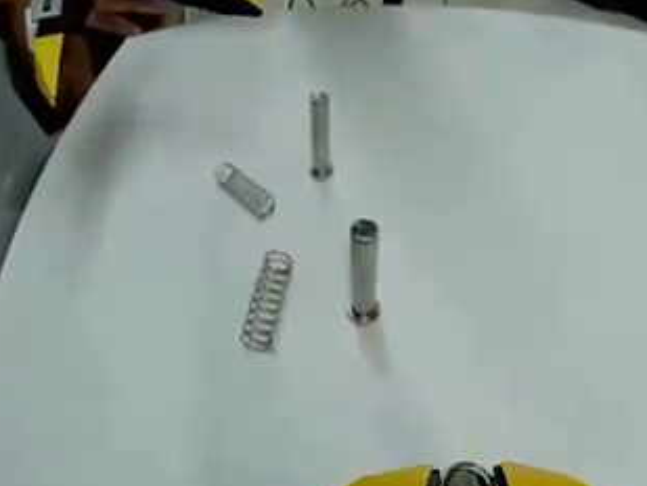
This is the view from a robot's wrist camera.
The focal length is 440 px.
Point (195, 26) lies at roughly 576 millimeters from the camera.
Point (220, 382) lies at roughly 197 millimeters from the camera.
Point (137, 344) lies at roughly 215 millimeters from the camera.
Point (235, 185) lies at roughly 288 millimeters from the camera.
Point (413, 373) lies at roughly 194 millimeters from the camera.
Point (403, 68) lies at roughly 429 millimeters from the camera.
